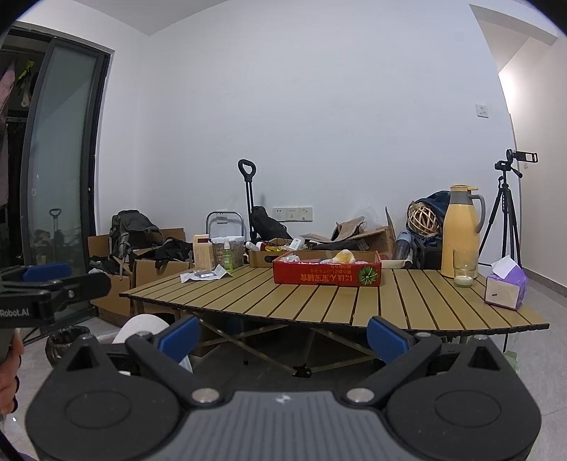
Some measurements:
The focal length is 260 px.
farther from camera: the yellow plush toy near (342, 255) or the table near (329, 301)? Reply in plain English.
When the yellow plush toy near (342, 255) and the table near (329, 301) are compared by camera distance, the farther is the yellow plush toy.
farther from camera: point (421, 106) or the red box near (326, 275)? Reply in plain English.
When point (421, 106) and the red box near (326, 275) are compared by camera distance, the farther is point (421, 106).
farther from camera: point (154, 55) or point (144, 268)? Reply in plain English.
When point (154, 55) and point (144, 268) are compared by camera distance, the farther is point (154, 55).
farther from camera: point (178, 187) or point (350, 192)? Reply in plain English.
When point (178, 187) and point (350, 192) are compared by camera distance, the farther is point (178, 187).
Give me the range from the camera to point (105, 180). Reply in plain English.
In camera coordinates, point (105, 180) has a depth of 1.70 meters.
Point (240, 154) closer than 0.8 meters to the lens?
No.
